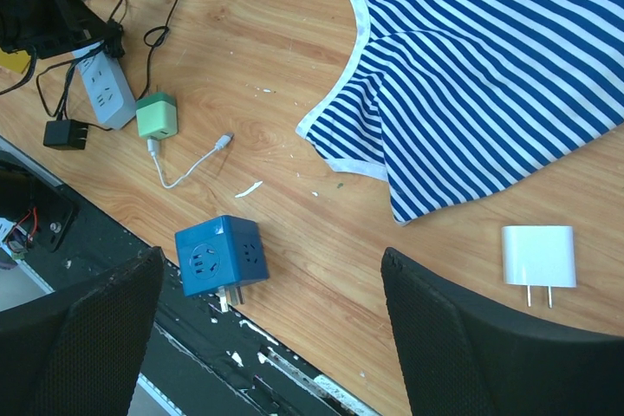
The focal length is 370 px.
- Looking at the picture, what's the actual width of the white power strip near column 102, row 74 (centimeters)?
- Looks like 5.2 centimeters.
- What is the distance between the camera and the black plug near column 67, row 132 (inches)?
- The depth is 18.6 inches.
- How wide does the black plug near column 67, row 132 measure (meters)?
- Just about 0.038 meters.
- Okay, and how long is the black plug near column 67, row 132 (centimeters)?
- Roughly 5.6 centimeters at its longest.
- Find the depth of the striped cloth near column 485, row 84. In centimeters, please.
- The depth is 29.2 centimeters.
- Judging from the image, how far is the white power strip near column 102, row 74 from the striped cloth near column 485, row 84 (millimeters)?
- About 420 millimeters, straight-line.
